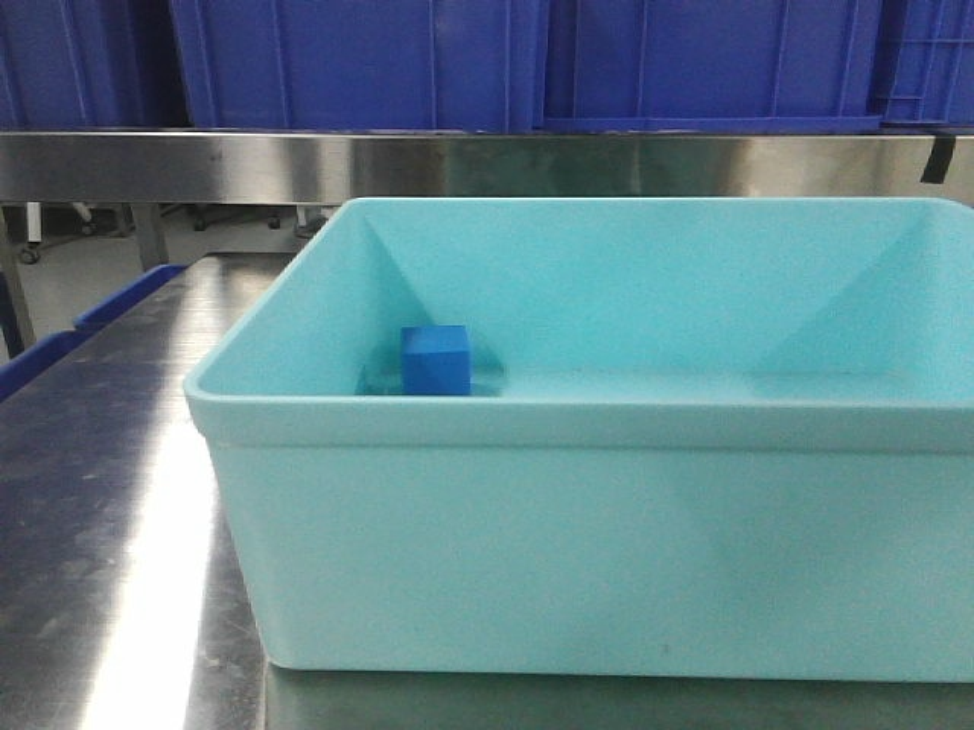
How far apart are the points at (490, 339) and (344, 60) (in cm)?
38.2
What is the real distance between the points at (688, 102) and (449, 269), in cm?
48.3
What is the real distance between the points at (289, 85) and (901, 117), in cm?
62.2
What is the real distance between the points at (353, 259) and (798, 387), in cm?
25.7
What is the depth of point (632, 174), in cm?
62.0
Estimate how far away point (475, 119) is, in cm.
69.4
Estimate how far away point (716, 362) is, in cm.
43.0
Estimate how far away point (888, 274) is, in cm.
41.1
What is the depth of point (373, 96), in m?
0.690
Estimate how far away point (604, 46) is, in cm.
76.2
